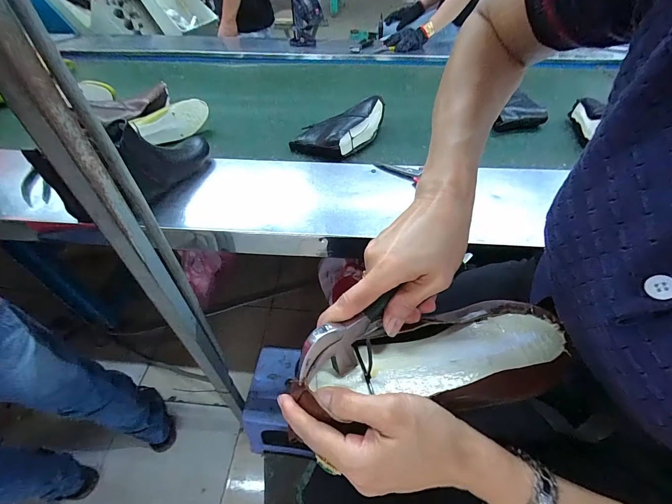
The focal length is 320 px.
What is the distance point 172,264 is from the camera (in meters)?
0.486

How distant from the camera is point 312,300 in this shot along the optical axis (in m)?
1.365

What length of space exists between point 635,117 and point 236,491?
3.921 feet

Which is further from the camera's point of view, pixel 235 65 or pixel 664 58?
pixel 235 65

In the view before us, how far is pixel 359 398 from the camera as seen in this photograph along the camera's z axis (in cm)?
22.2

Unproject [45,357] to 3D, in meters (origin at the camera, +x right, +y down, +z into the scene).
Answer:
(-0.573, 0.209, 0.624)

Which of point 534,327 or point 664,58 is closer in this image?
point 664,58

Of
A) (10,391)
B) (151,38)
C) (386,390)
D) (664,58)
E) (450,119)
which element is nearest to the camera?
(664,58)

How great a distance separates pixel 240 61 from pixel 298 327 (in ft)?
3.547

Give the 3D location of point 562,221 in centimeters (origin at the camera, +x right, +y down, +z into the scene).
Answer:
(15.1, -2.0, 21.2)

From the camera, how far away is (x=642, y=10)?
0.168 metres

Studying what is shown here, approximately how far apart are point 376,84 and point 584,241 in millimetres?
1079

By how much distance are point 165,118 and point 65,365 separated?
60.6 cm

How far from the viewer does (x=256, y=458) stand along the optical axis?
1.005 metres

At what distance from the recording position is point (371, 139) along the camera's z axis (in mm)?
820

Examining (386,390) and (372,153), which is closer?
(386,390)

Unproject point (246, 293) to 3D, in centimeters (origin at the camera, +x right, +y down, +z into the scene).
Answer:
(-39.0, 18.3, 138.5)

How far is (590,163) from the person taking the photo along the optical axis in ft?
0.633

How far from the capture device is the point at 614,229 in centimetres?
17.7

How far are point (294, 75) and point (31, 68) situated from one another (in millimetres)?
994

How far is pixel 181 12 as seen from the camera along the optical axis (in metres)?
1.628

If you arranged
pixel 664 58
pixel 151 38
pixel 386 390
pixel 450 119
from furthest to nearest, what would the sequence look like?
pixel 151 38 → pixel 450 119 → pixel 386 390 → pixel 664 58

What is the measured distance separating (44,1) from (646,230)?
253.7cm
